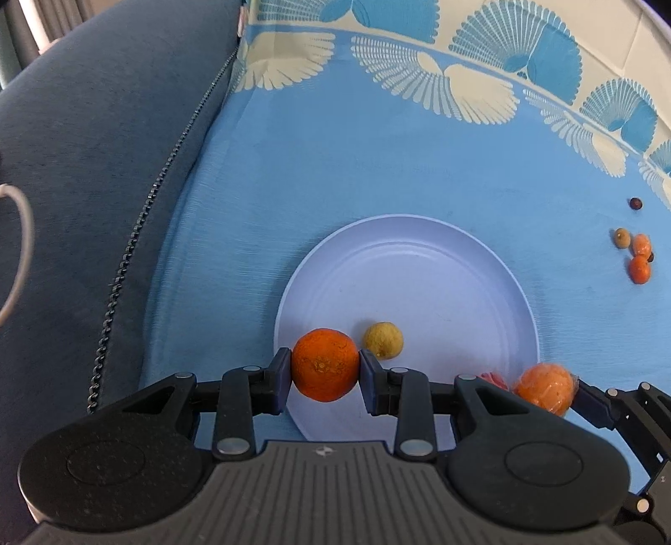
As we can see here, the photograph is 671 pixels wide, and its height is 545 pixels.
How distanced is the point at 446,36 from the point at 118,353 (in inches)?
22.17

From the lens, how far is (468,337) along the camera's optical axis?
22.0cm

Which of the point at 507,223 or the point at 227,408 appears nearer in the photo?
the point at 227,408

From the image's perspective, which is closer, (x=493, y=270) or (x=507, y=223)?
(x=493, y=270)

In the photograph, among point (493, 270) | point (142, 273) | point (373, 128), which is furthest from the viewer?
point (373, 128)

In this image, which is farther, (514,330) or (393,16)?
(393,16)

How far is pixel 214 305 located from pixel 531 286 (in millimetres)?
279

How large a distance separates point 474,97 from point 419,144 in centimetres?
17.5

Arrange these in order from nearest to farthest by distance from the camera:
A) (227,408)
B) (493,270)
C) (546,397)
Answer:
(227,408)
(546,397)
(493,270)

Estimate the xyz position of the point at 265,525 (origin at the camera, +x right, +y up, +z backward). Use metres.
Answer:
(-0.010, -0.040, -0.039)

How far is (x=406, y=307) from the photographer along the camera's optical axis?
0.746ft

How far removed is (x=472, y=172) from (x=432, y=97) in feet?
0.463

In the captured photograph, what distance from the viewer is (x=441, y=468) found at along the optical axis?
0.053m

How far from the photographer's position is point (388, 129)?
319mm

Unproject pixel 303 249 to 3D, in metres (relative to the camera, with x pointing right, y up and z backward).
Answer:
(-0.018, 0.025, -0.246)

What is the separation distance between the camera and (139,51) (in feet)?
0.562

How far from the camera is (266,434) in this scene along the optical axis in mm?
185

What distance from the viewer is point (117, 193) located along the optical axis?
172mm

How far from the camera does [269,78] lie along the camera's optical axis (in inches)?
13.81

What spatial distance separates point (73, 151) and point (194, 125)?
162 mm

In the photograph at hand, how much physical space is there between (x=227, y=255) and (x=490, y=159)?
30.9cm

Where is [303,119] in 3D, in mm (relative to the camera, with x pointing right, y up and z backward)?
(-25, 181, -317)

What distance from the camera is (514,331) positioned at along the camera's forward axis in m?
0.216
